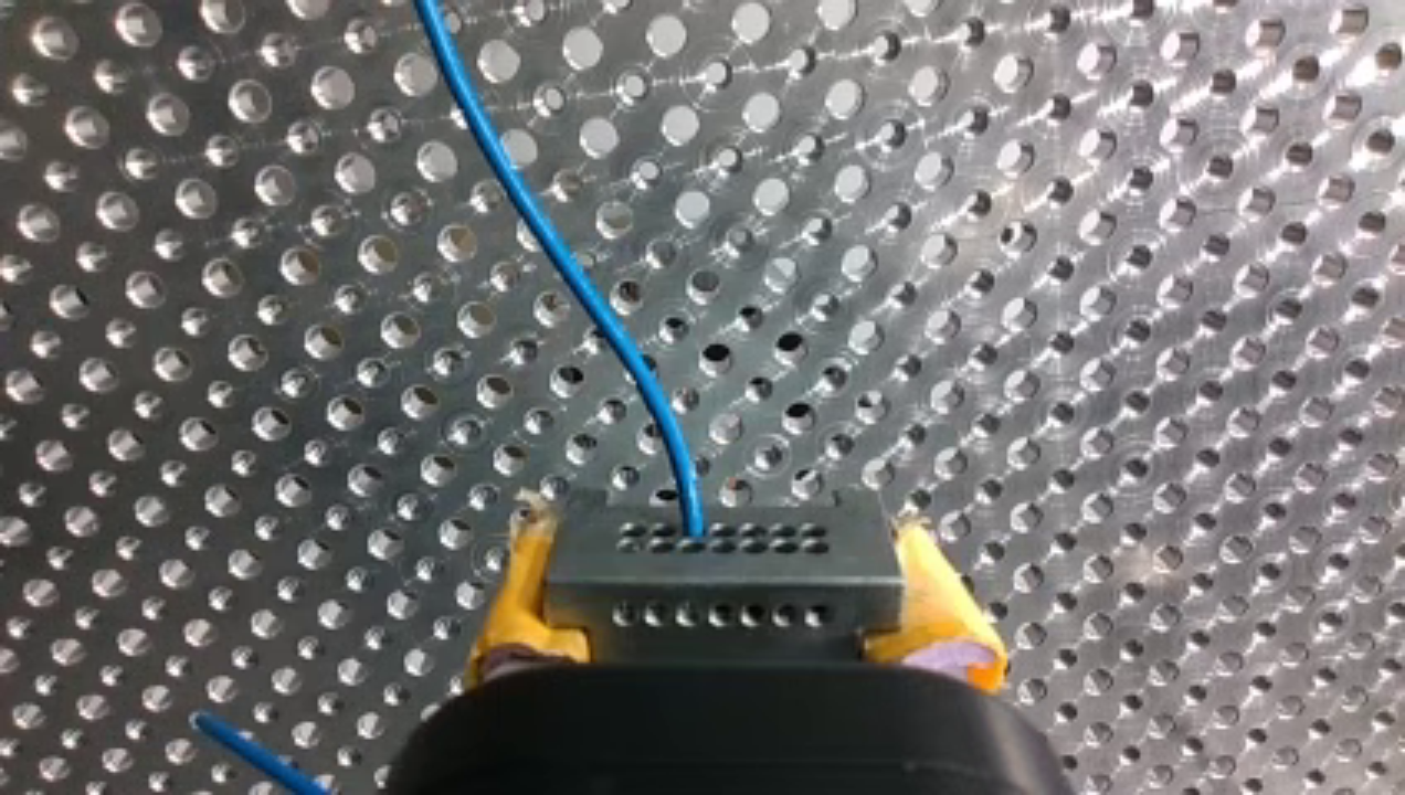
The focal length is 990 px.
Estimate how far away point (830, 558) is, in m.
0.12
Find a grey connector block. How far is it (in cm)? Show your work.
Location: (767, 591)
Edge pixels: (548, 576), (899, 576)
Size in pixels = 899 - 548 = 351 px
Physical size ≈ 4.0 cm
Distance from the camera = focal length × physical size / size in pixels = 990 × 4.0 / 351 = 11.3 cm
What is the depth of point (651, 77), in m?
0.24
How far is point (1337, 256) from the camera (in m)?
0.26
